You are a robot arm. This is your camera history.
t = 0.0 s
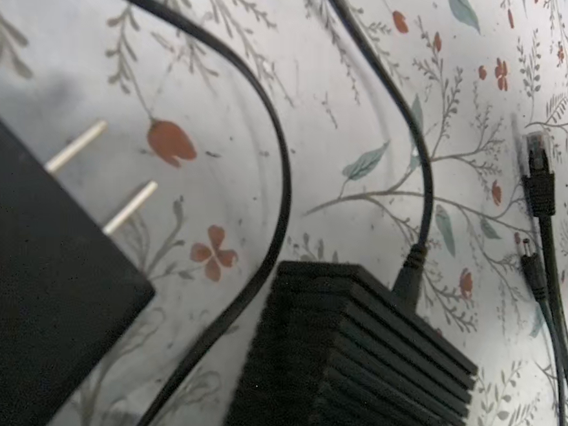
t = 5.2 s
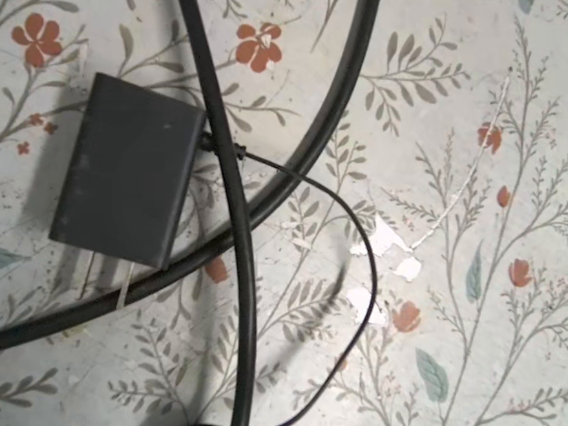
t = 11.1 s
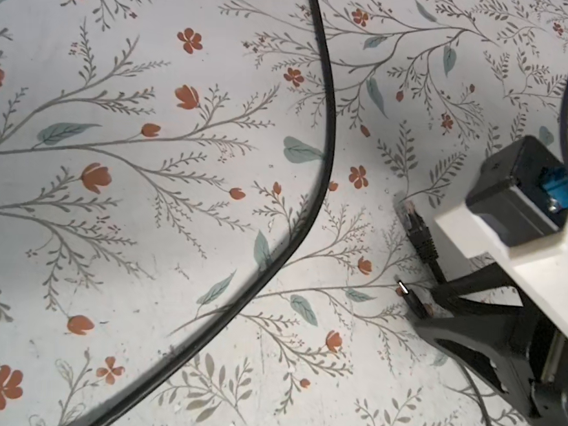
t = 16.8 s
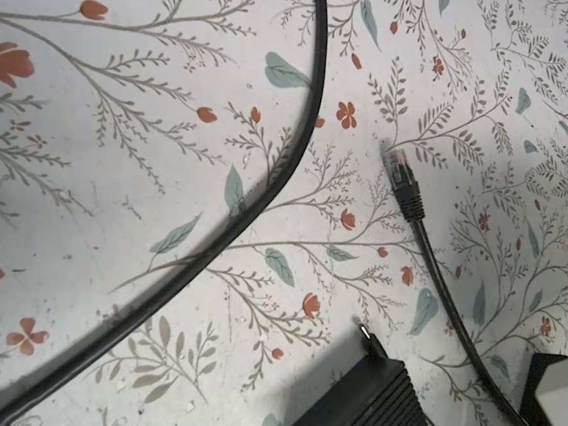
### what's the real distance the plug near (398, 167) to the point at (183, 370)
17.1 centimetres

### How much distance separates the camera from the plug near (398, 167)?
27.5 centimetres

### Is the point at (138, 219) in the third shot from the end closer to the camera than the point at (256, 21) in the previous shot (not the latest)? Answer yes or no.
yes

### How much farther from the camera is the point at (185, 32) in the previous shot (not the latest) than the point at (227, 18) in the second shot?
12.6 centimetres

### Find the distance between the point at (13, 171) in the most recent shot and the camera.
16.4 centimetres

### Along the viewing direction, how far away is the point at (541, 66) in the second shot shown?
19.6 centimetres

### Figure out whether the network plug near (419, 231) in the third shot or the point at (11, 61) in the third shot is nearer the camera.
the point at (11, 61) in the third shot

